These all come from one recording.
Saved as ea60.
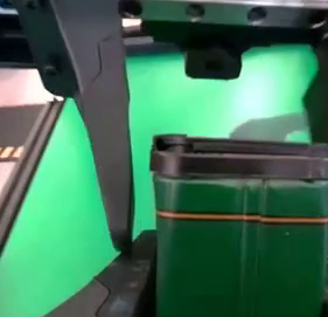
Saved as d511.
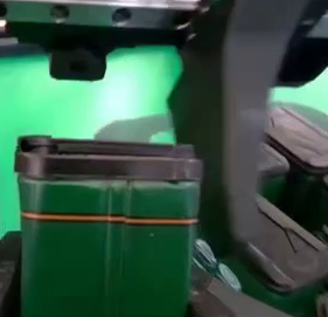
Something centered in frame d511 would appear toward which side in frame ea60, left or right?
right
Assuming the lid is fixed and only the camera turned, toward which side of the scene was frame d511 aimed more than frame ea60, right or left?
right
